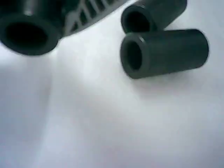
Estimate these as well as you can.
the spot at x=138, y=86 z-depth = 6.2 in
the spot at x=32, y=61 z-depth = 6.0 in
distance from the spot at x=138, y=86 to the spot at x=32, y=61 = 4.1 in
